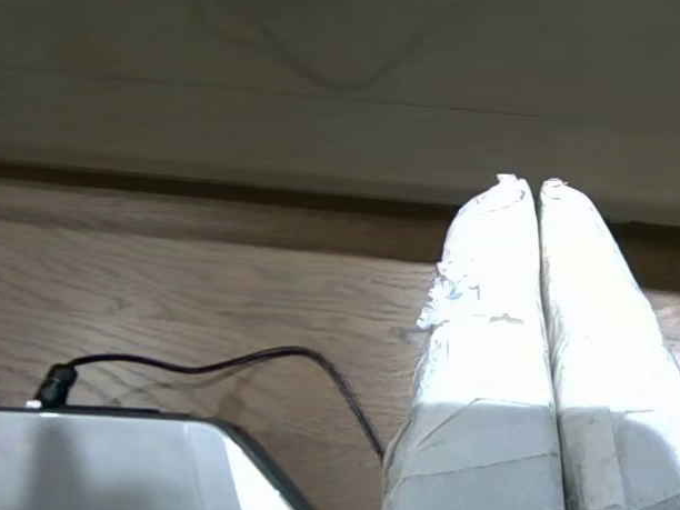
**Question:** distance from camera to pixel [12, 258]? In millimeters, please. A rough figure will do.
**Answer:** 1022 millimeters.

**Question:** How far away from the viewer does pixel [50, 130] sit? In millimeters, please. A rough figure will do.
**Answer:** 792 millimeters.

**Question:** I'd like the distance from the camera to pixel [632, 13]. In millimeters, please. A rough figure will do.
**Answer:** 409 millimeters.

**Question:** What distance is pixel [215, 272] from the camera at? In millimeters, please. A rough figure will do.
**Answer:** 972 millimeters.

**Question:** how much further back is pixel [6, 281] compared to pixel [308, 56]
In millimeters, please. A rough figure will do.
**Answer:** 476 millimeters.

